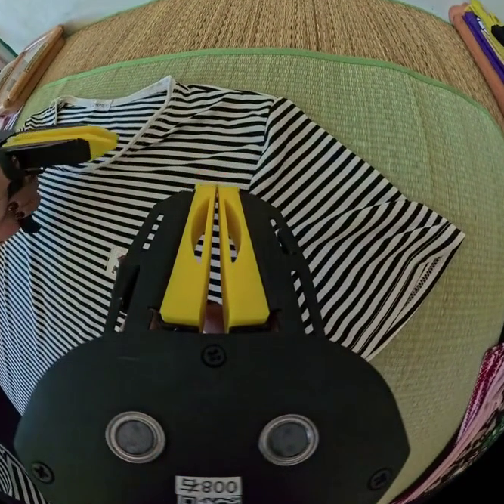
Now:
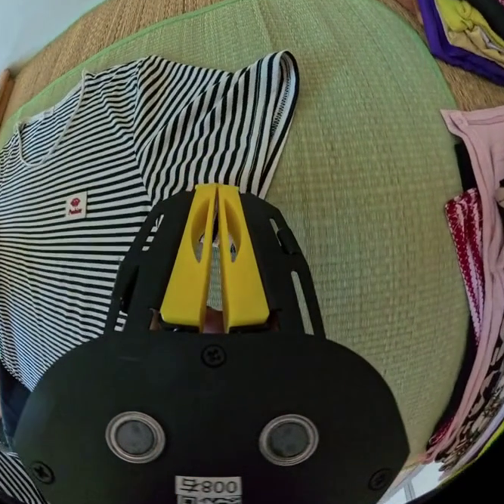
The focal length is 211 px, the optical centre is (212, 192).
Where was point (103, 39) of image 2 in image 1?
[199, 36]
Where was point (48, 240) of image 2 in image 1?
[74, 281]
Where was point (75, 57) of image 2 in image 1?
[153, 43]
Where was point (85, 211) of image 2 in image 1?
hidden
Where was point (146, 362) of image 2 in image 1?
on the gripper
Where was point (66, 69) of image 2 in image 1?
[137, 54]
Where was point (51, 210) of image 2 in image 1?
[85, 244]
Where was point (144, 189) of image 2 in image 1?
hidden
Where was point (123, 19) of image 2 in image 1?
[229, 20]
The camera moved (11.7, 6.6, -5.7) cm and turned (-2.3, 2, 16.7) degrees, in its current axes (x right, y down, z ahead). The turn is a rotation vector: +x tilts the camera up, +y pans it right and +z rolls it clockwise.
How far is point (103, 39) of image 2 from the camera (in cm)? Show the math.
Same point in image 1: (199, 36)
Lens distortion: too large to triangulate
Estimated depth ≈ 33.5 cm
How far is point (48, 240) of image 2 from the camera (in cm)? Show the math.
Same point in image 1: (74, 281)
Lens distortion: too large to triangulate
Estimated depth ≈ 26.4 cm
